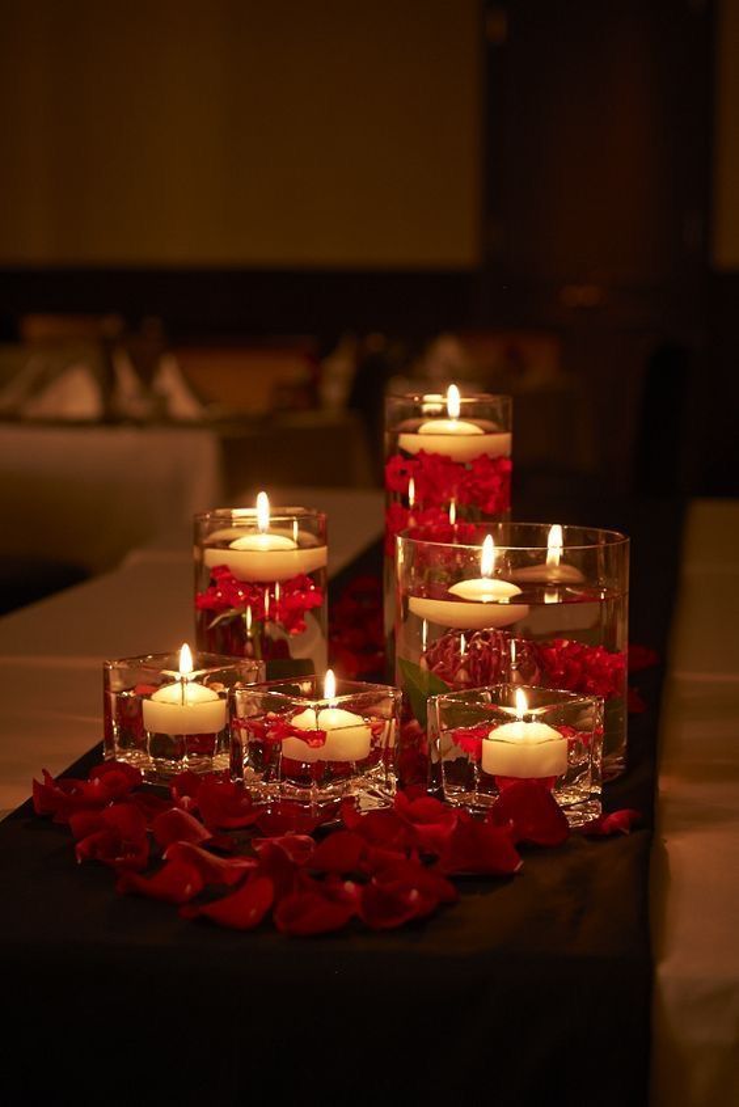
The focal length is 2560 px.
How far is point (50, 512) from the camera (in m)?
3.522
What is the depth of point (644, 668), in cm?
182.2
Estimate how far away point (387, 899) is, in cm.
127.8
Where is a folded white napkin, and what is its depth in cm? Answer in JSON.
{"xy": [66, 397], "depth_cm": 437.3}
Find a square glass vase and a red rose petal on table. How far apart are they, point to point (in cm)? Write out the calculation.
Square glass vase: pixel (518, 746), depth: about 138.2 cm
Red rose petal on table: pixel (404, 895), depth: about 127.9 cm
Offset across the image: about 9.2 cm
Depth offset = 138.2 - 127.9 = 10.3 cm
Distance = sqrt(offset across the image^2 + depth offset^2) = sqrt(9.2^2 + 10.3^2) = 13.8 cm
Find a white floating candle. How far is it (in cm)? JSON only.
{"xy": [266, 552], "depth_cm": 164.1}
